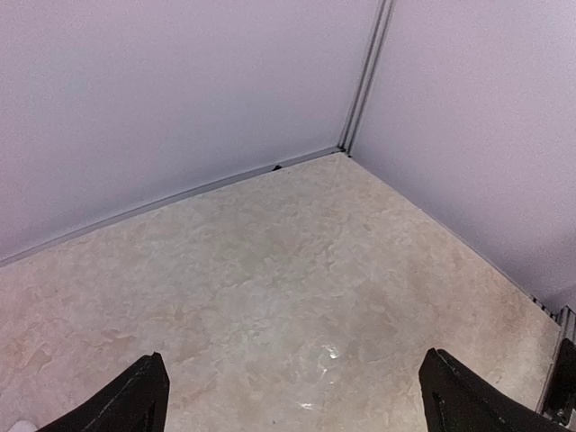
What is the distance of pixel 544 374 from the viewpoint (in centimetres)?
38.8

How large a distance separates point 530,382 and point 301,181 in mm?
610

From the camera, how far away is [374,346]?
0.41 meters

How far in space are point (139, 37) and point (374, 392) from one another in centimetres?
58.8

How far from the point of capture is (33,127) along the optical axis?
340 millimetres

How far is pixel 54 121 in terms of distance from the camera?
360mm

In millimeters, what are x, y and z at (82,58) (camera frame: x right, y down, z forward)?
(-286, -218, 338)

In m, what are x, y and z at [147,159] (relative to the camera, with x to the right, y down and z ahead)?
(-0.249, -0.100, 0.516)

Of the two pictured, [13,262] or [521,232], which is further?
[521,232]

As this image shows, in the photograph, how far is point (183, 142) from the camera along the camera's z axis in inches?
21.60

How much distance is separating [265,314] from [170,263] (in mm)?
164

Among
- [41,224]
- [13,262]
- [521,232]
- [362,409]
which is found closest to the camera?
[362,409]

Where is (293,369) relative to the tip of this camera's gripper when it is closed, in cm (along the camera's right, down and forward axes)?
(0.5, 14.2, 27.5)

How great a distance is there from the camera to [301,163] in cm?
75.4

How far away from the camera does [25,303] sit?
13.31 inches

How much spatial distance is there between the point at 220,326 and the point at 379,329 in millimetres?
228

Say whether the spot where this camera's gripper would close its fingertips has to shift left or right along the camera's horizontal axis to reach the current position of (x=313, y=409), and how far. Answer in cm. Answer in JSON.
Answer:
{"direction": "right", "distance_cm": 2.8}

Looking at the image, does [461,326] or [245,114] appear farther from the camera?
[245,114]

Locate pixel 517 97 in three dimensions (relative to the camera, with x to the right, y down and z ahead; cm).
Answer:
(47.2, -24.5, 50.6)

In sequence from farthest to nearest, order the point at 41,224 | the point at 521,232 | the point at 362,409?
the point at 521,232
the point at 41,224
the point at 362,409

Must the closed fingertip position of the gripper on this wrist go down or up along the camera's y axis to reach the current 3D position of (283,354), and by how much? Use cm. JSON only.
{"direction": "down", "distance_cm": 12.6}

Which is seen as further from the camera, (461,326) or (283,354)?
(461,326)

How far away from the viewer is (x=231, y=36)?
0.48 m

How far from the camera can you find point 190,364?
0.35 m

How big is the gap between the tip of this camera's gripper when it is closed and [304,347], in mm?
327

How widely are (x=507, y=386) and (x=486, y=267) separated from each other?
0.28m

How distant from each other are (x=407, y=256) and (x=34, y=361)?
2.054ft
